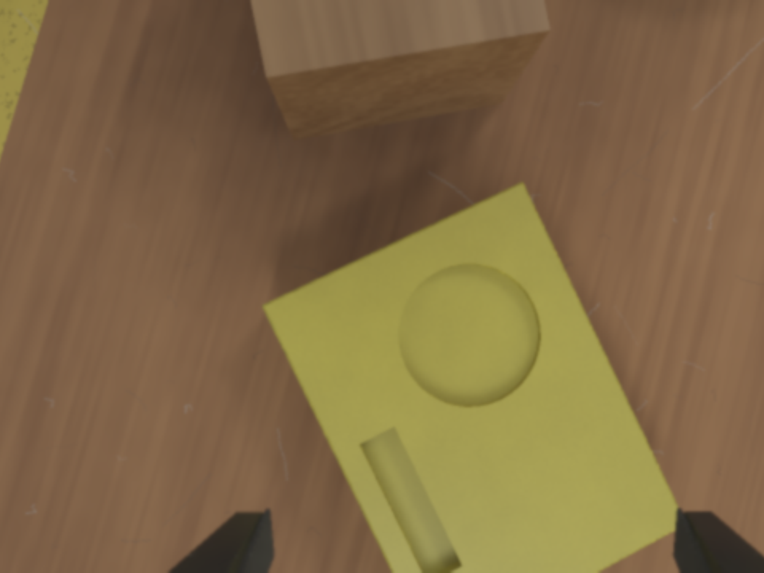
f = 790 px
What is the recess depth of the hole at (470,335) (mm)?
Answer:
3
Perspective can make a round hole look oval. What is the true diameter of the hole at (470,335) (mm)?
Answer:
34
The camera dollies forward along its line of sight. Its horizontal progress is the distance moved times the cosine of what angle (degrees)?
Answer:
88
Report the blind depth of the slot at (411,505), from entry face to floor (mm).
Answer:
5
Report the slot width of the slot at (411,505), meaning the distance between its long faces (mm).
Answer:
9
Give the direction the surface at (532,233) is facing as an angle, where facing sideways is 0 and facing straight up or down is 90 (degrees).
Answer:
90
